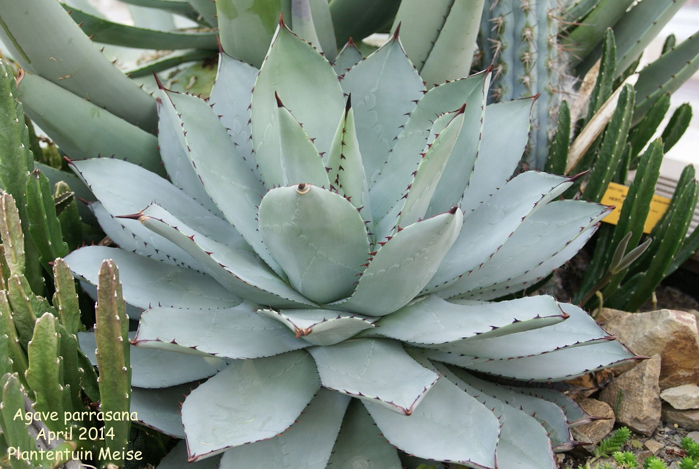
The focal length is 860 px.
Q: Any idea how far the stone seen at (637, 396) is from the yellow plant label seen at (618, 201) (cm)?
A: Approximately 31 cm.
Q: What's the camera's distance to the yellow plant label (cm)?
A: Depth: 118 cm.
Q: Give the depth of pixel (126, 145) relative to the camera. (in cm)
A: I'd say 101 cm.
